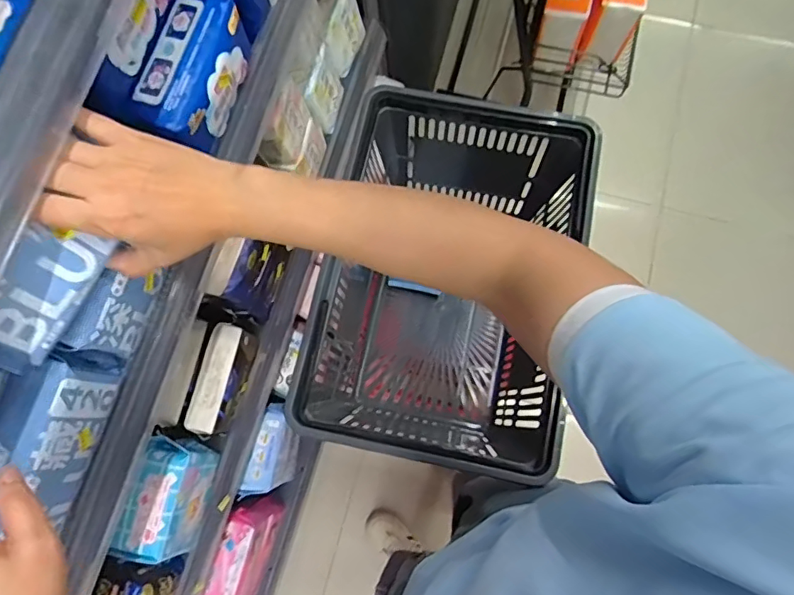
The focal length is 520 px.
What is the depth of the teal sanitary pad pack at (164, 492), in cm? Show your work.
Edge pixels: (189, 438), (144, 564)
Physical size ≈ 17.8 cm
Apparent size = sqrt((189 - 144)^2 + (564 - 438)^2) = 134 px
Distance from the camera = focal length * physical size / apparent size = 520 * 17.8 / 134 = 69.1 cm
